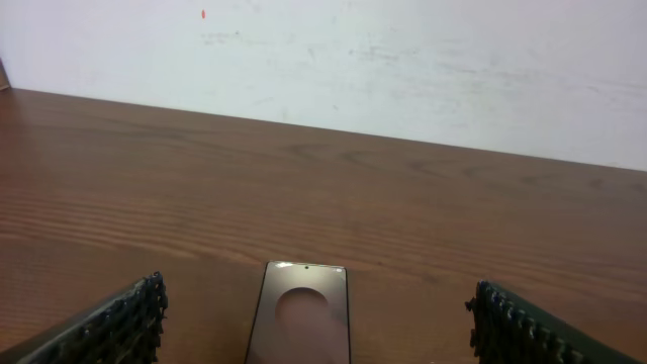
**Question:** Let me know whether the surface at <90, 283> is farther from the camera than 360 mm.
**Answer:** Nope.

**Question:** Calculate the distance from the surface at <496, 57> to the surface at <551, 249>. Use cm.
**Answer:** 33.4 cm.

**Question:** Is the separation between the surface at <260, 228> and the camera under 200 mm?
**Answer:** Nope.

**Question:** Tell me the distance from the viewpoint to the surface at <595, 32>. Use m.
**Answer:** 0.538 m.

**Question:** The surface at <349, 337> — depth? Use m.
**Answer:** 0.268 m.

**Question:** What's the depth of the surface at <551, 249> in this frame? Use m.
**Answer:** 0.402 m.

